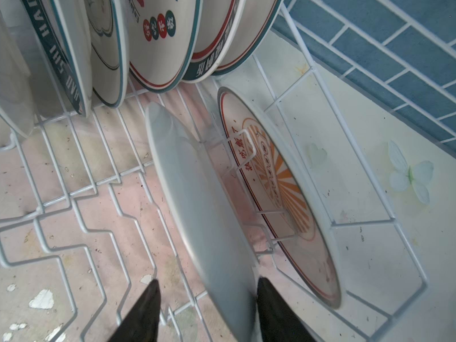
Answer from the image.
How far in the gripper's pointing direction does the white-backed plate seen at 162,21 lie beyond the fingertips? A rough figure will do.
6 in
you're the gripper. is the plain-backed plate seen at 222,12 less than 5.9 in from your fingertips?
no
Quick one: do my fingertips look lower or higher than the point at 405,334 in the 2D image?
higher
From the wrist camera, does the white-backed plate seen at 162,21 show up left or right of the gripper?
left
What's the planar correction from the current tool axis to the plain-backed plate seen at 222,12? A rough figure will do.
right: 1 in; up: 5 in
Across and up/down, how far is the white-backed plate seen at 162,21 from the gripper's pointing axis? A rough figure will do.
left: 1 in; up: 5 in
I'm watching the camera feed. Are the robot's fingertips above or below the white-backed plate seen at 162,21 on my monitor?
below
